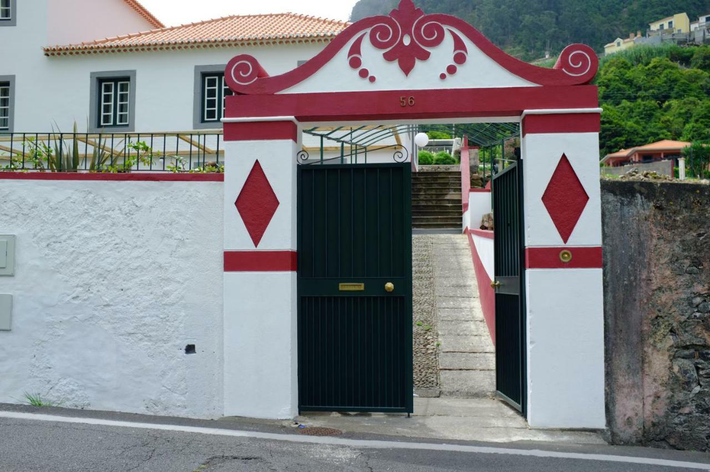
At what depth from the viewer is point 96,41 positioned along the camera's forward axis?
829 inches

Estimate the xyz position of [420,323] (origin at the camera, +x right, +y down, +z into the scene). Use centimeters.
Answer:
(94, 125, 1023)

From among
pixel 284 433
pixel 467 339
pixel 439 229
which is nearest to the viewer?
pixel 284 433

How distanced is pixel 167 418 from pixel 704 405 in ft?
16.2

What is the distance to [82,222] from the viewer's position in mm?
7184

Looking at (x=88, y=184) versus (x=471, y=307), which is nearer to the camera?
(x=88, y=184)

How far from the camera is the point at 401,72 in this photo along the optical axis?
22.6ft

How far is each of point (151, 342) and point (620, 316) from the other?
4493mm

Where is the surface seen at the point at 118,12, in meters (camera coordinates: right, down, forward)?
(-8.14, -7.70, 24.59)

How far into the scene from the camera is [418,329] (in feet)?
33.0

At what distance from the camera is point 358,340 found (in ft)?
22.9

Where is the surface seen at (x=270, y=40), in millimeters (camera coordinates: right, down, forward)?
(-2257, -5252, 19156)

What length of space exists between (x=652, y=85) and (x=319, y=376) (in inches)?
2722

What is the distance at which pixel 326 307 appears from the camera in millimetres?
7027

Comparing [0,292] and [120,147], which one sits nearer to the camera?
[0,292]

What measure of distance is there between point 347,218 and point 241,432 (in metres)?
2.26

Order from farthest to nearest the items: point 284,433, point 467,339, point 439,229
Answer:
1. point 439,229
2. point 467,339
3. point 284,433

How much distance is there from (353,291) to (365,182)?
1083 mm

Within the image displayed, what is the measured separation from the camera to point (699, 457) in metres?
6.18

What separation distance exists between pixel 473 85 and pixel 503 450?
3.35 m

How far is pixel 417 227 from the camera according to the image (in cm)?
1784

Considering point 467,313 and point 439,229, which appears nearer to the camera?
point 467,313

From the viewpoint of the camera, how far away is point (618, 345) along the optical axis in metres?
6.57
